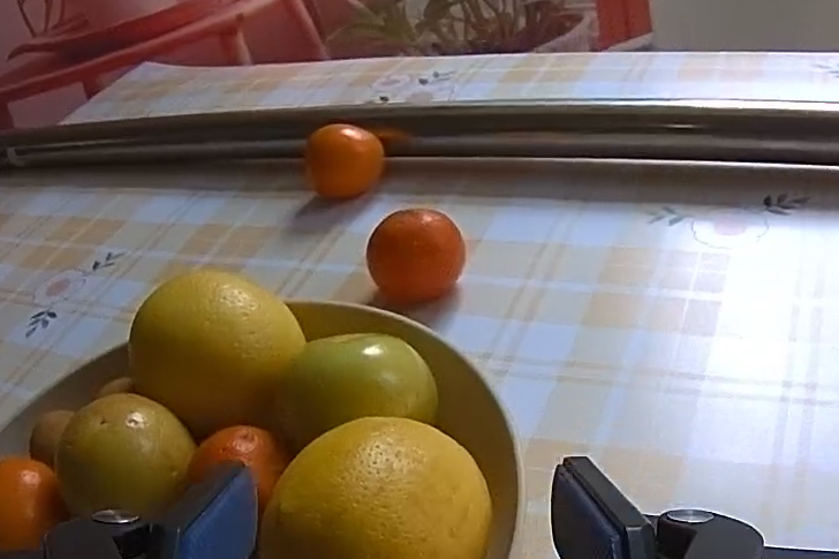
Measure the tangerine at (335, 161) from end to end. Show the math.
Physical size: about 3.7 cm
Opposite edges: (305, 161), (384, 161)
Apparent size = 384 - 305 = 79 px
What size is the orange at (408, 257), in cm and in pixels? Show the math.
Physical size: about 3.8 cm
Opposite edges: (367, 257), (465, 257)
Apparent size = 465 - 367 = 98 px
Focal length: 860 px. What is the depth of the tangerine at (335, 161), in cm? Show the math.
Depth = focal length * physical size / apparent size = 860 * 3.7 / 79 = 40.3 cm
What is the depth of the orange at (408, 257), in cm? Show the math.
Depth = focal length * physical size / apparent size = 860 * 3.8 / 98 = 33.3 cm
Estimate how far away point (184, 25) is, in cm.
98.0
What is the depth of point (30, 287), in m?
0.43
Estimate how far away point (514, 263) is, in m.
0.34
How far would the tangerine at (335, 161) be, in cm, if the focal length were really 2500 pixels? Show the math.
Depth = focal length * physical size / apparent size = 2500 * 3.7 / 79 = 117.1 cm
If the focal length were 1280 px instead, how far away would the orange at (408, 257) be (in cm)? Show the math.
Depth = focal length * physical size / apparent size = 1280 * 3.8 / 98 = 49.6 cm
